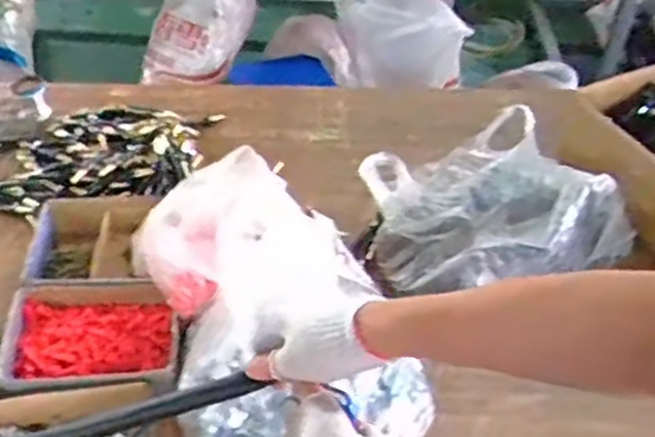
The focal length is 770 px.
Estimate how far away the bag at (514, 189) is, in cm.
118.8
